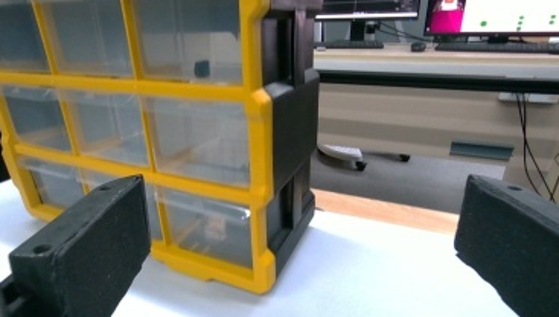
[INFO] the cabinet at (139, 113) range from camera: 322 millimetres
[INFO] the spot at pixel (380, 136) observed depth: 1506 millimetres
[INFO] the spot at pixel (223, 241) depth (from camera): 344 millimetres
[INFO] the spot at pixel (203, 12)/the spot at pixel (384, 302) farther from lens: the spot at pixel (384, 302)
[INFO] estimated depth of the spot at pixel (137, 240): 88 millimetres
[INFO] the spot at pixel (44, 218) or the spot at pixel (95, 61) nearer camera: the spot at pixel (95, 61)
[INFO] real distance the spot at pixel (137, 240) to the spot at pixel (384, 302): 306 millimetres
